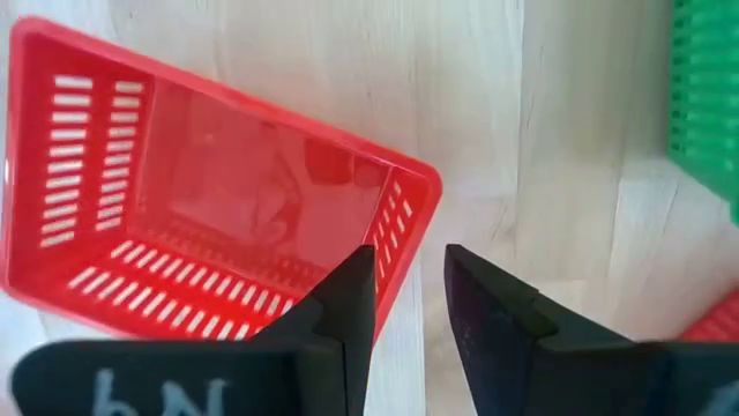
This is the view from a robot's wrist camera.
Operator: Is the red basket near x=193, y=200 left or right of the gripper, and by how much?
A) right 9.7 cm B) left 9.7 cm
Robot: B
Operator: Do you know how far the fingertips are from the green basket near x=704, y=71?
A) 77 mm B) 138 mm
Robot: B
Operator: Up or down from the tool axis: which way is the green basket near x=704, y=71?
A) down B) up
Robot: B
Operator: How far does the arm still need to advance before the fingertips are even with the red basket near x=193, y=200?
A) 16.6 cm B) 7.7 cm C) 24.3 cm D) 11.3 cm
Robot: B
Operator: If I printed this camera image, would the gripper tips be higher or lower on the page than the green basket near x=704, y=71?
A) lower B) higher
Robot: A
